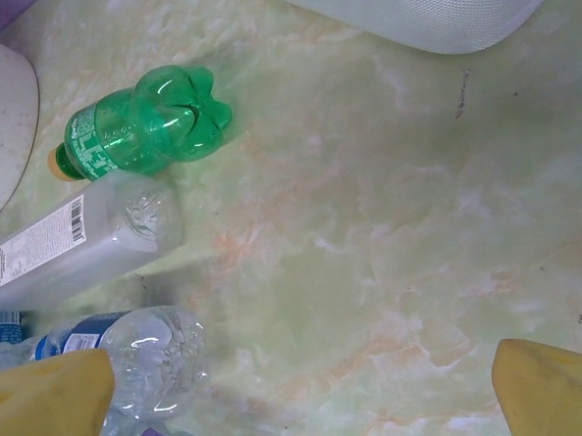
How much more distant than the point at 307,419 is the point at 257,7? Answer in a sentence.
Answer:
My estimate is 2.5 inches.
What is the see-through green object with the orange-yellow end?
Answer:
It is a plastic drink bottle with its cap on.
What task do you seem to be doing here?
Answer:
I seem to be picking up or sorting empty plastic bottles.
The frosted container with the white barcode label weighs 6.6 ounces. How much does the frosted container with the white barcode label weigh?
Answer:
It weighs 6.6 ounces.
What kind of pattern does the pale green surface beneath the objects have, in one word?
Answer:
Marbled
